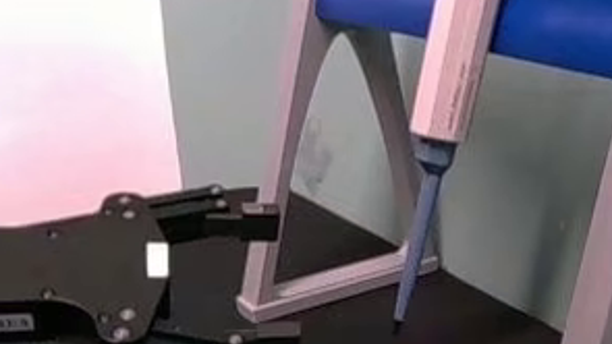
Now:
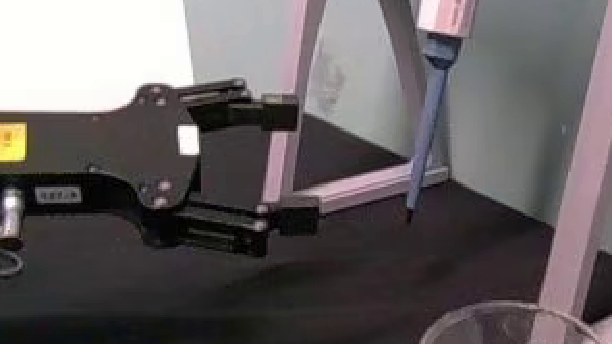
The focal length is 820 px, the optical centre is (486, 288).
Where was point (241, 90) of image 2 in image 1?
[218, 198]
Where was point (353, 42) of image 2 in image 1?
[342, 122]
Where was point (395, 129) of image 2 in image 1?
[383, 211]
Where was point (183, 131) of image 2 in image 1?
[152, 249]
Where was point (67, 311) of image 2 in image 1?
out of view
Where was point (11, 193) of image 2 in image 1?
out of view
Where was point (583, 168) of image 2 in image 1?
[590, 292]
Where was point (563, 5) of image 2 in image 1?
[562, 98]
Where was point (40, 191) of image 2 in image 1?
out of view
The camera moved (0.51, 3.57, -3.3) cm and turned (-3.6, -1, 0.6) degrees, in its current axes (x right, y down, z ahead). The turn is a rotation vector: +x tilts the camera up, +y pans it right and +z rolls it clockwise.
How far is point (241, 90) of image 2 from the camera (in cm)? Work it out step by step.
In image 1: (218, 198)
Lens distortion: small
Corrected for the turn = (218, 198) rotated by (3.6, 1, -0.6) degrees = (230, 149)
Parallax in y = 149 - 90 = 59 px
Pixels from centre = 149 - 288 = -139 px
Depth = (focal length * move down - pixels from centre * move ahead) / parallax = (820 * 3.57 - (-139) * (-3.3)) / 59 = (2927.4 - 458.7) / 59 = 2468.7 / 59 = 41.8 cm
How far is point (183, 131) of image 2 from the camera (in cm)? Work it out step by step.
In image 1: (152, 249)
Lens distortion: small
Corrected for the turn = (152, 249) rotated by (3.6, 1, -0.6) degrees = (166, 201)
Parallax in y = 201 - 131 = 70 px
Pixels from centre = 201 - 288 = -87 px
Depth = (focal length * move down - pixels from centre * move ahead) / parallax = (820 * 3.57 - (-87) * (-3.3)) / 70 = (2927.4 - 287.1) / 70 = 2640.3 / 70 = 37.7 cm
